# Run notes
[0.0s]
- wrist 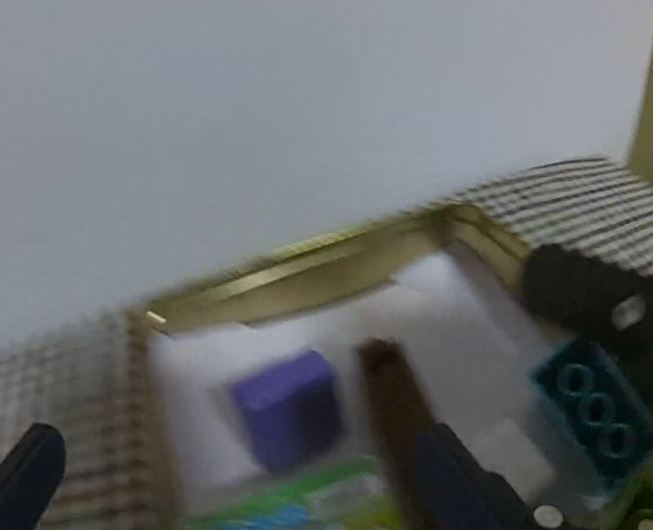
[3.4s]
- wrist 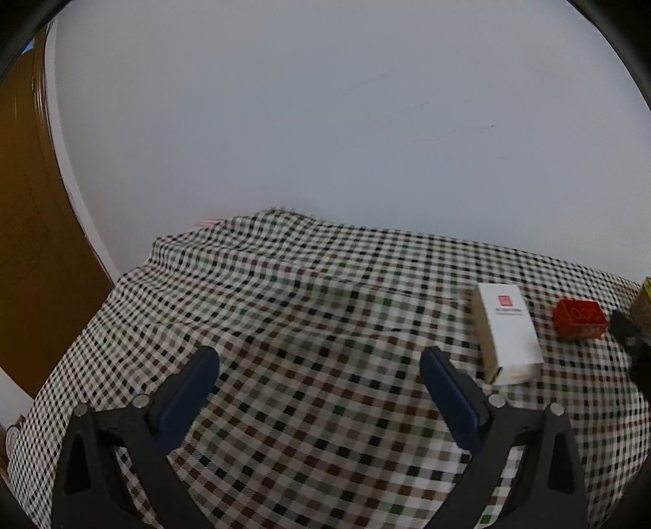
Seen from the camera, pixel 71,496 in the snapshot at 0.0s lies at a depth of 16 cm.
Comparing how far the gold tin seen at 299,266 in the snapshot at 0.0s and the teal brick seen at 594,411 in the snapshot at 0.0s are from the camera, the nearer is the teal brick.
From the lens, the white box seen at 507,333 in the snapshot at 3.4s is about 12 cm away.
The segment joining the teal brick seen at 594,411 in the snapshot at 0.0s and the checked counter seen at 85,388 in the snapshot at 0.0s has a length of 26 cm.
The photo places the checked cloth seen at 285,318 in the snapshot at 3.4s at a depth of 20 cm.
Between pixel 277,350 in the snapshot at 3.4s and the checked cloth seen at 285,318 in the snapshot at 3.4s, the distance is 3 cm.
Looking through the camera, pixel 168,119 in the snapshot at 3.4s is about 32 cm away.
